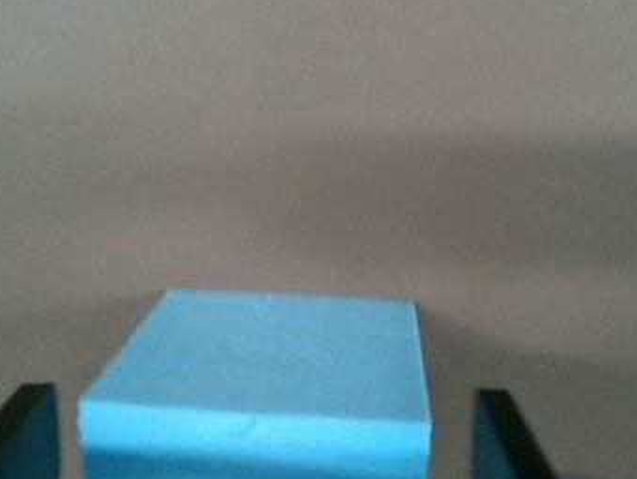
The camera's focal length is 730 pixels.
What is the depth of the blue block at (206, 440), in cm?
12.6
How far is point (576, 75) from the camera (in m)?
0.167
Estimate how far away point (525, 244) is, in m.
0.173
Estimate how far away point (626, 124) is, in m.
0.167
